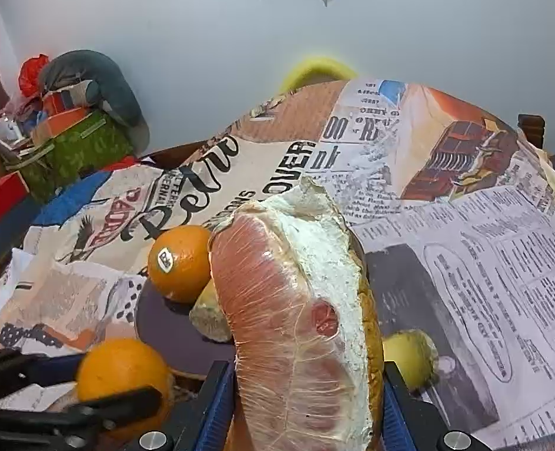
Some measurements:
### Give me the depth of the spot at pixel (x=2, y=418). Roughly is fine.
11cm.

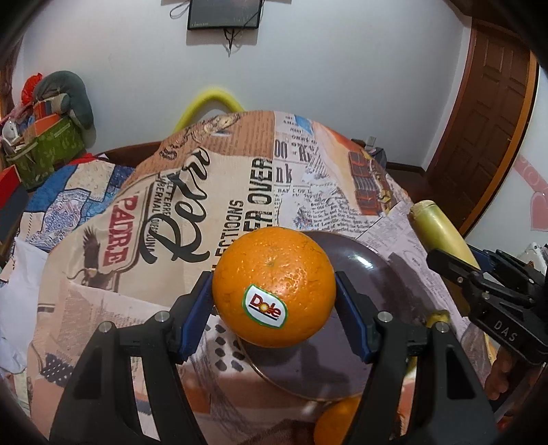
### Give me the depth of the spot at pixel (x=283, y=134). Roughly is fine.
48cm.

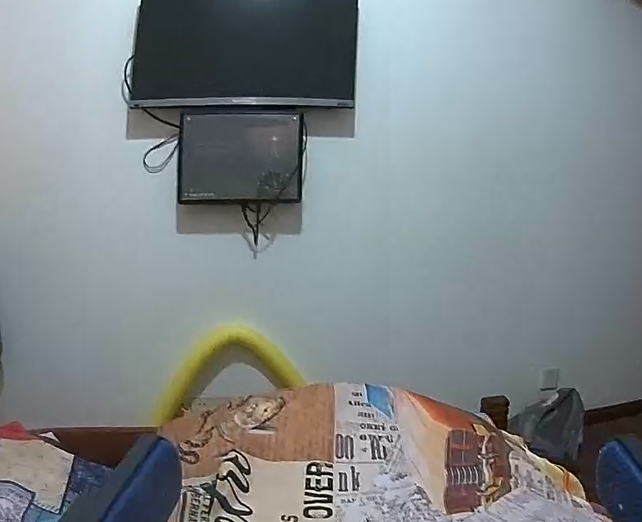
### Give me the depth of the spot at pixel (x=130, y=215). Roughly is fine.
159cm.

